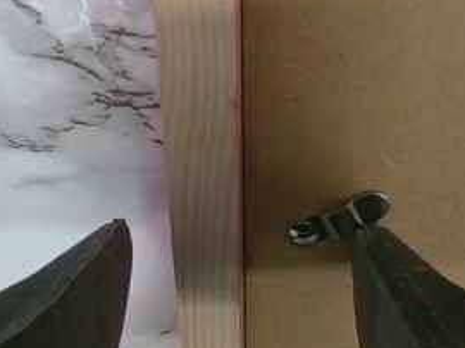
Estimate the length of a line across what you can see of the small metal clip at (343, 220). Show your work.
Physical size ≈ 2.4 cm
Endpoints: (294, 242), (389, 201)
Apparent size = sqrt((389 - 294)^2 + (242 - 201)^2) = 103 px
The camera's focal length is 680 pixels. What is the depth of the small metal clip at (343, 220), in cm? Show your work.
Distance = focal length * physical size / apparent size = 680 * 2.4 / 103 = 15.8 cm
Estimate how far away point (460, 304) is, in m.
0.097
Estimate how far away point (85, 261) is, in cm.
11.9
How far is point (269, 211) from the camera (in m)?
0.152
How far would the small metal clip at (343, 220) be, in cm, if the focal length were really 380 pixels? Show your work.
Distance = focal length * physical size / apparent size = 380 * 2.4 / 103 = 8.9 cm
